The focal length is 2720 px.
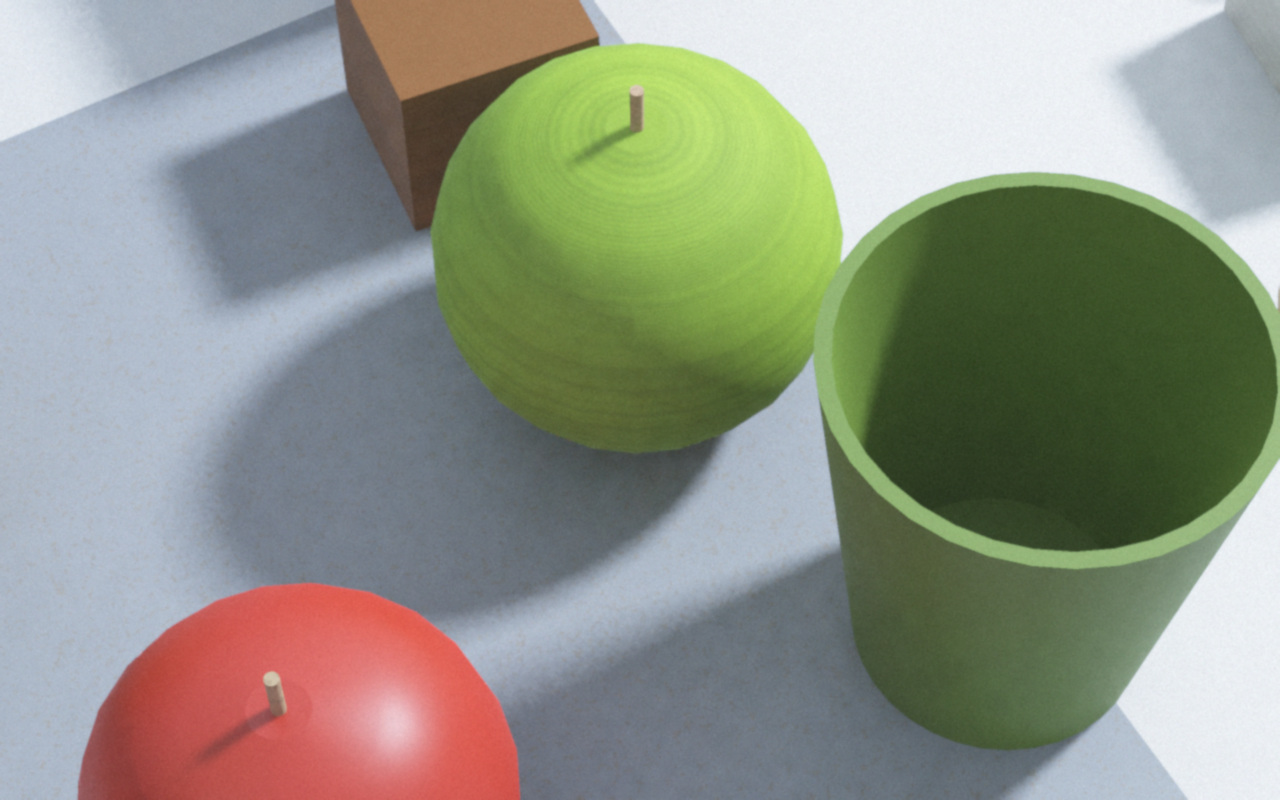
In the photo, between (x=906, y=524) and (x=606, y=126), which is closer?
(x=906, y=524)

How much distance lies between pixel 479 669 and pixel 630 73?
0.11 metres

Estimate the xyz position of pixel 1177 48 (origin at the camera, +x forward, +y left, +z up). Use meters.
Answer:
(0.592, -0.117, 0.077)

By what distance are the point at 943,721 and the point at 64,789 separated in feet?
0.53

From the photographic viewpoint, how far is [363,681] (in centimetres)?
43.1

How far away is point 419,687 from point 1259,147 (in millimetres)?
240

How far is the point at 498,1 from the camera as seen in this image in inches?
21.40

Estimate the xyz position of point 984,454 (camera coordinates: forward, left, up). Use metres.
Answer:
(0.513, -0.065, -0.010)

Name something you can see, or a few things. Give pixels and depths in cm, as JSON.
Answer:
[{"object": "cup", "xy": [1038, 435], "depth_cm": 50.8}]

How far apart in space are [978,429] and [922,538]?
84 mm

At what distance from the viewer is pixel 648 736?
19.67 inches

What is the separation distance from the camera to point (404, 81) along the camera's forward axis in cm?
53.2

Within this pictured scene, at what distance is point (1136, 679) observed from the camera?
506mm

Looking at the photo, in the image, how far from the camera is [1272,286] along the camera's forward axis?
557mm

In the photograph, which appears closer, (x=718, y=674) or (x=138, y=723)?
(x=138, y=723)

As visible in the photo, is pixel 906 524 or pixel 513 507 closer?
pixel 906 524

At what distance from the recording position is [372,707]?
1.408ft

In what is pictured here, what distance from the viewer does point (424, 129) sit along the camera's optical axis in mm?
539
